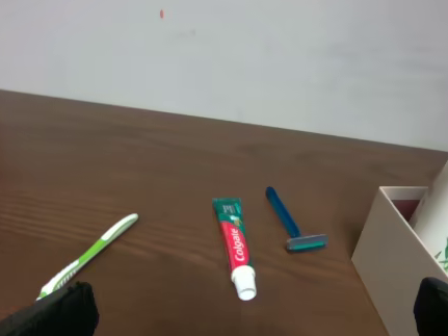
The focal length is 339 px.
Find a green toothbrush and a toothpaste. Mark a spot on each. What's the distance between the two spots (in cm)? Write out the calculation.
Green toothbrush: at (88, 257), depth ~ 30.6 cm
Toothpaste: at (236, 248), depth ~ 31.8 cm
Gap across the image ~ 13.5 cm
Depth gap = 31.8 - 30.6 = 1.2 cm
Total distance = sqrt(gap across the image**2 + depth gap**2) = sqrt(13.5**2 + 1.2**2) = 13.6 cm
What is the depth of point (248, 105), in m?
0.608
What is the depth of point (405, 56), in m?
0.536
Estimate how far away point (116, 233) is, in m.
0.337
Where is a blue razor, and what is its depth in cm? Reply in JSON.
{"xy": [289, 220], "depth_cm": 38.1}
